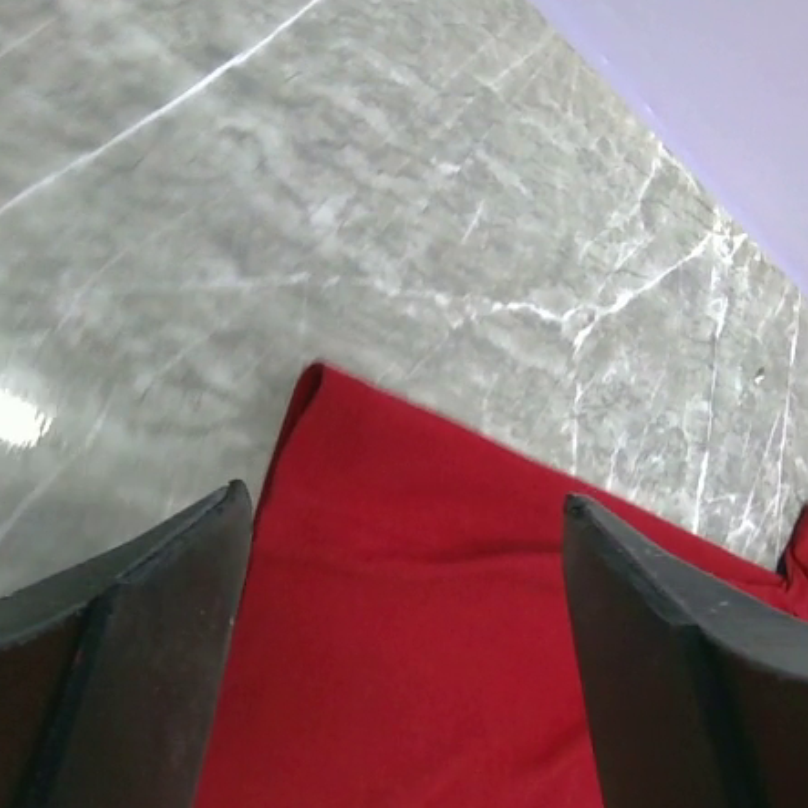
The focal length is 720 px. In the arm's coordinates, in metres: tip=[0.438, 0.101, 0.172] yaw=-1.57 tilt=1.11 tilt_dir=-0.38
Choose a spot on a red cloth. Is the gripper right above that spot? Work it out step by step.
Red cloth: at (402, 717)
Going straight down, the gripper lands at: (180, 499)
Gap right in the image ≈ 0.106 m
Gap up in the image ≈ -0.099 m
Image right, in the arm's axes = (cos(yaw), sin(yaw)) = (cos(-1.57), sin(-1.57)) = (0.001, -1.000)
Image up, in the arm's axes = (-sin(yaw), cos(yaw)) = (1.000, 0.001)
Move = gap right × image right + gap up × image up = 0.106 × (0.001, -1.000) + (-0.099) × (1.000, 0.001) = (-0.099, -0.106) m
Target = tip + move = (0.438, 0.101) + (-0.099, -0.106) = (0.339, -0.005) m
Length of the move = √((-0.099)² + (-0.106)²) = 0.145 m
Lined up (within 0.02 m)? 0.145 ≥ 0.02, so no
